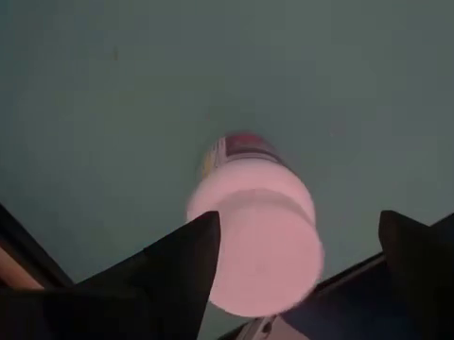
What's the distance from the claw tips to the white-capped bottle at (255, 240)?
22 mm

